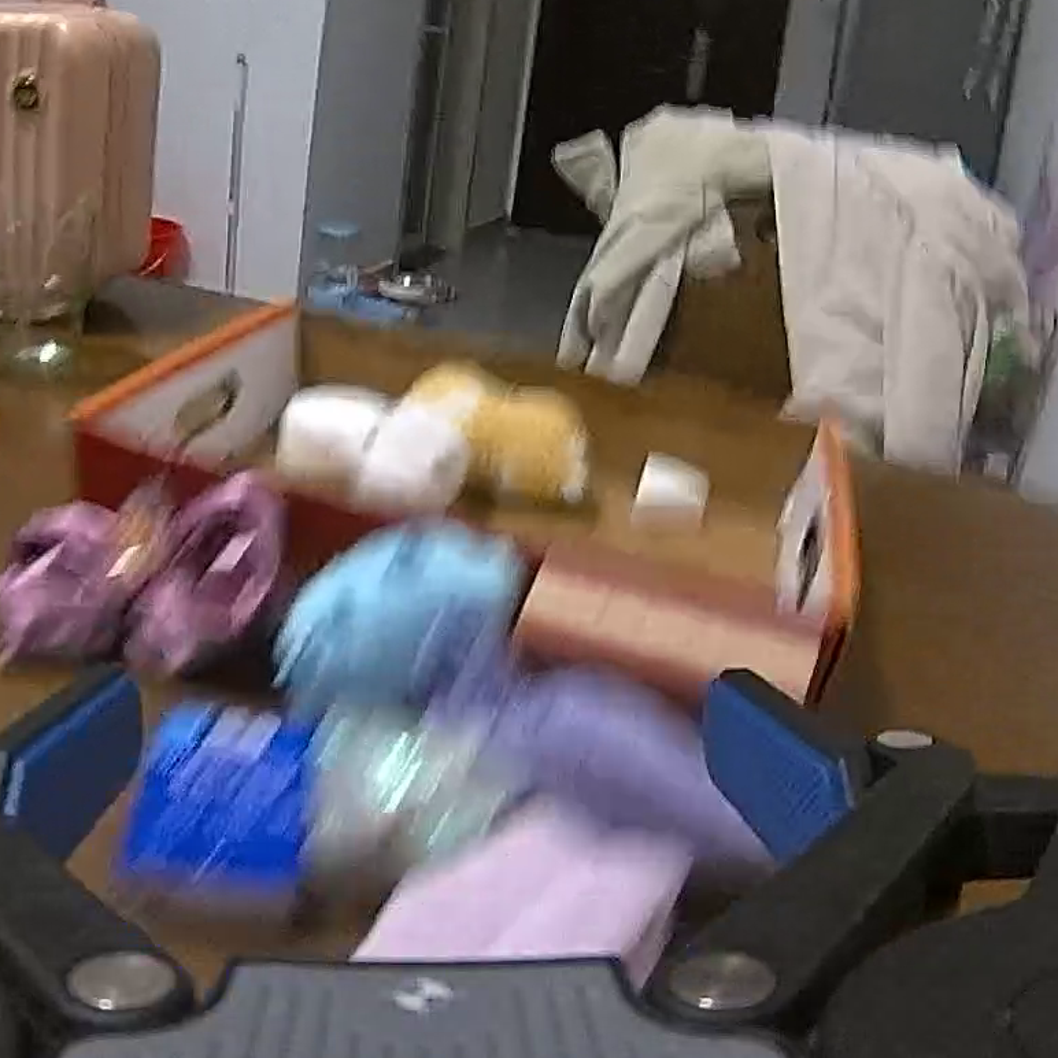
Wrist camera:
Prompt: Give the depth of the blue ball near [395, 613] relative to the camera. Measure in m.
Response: 0.315

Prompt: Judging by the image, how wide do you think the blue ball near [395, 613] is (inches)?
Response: 3.0

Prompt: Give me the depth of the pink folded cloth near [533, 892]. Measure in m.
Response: 0.253

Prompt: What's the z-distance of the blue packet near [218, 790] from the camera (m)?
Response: 0.294

